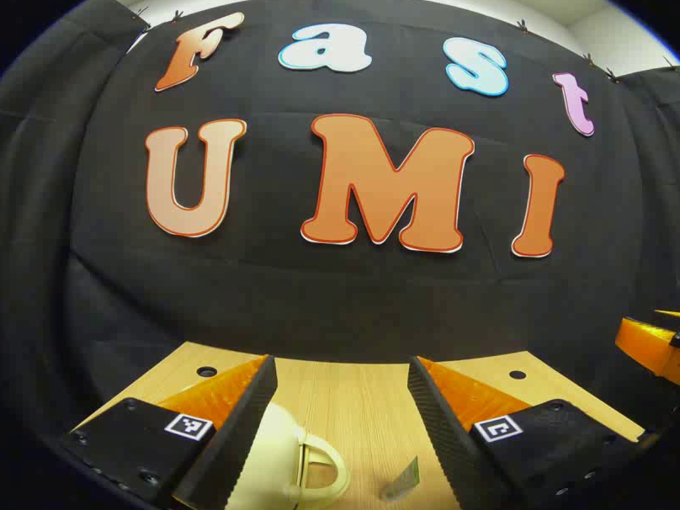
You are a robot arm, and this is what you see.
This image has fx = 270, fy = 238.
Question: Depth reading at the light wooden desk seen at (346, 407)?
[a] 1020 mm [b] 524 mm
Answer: b

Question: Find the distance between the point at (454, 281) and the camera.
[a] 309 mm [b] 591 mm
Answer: b

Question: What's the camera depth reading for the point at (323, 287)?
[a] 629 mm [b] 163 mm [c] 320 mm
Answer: a

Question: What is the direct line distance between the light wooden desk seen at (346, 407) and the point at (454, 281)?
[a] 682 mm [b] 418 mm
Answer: b

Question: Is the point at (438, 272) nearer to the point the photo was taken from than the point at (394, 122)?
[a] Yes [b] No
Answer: b

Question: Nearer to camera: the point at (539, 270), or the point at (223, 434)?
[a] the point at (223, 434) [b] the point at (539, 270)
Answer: a

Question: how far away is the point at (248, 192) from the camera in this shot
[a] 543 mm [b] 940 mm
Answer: a

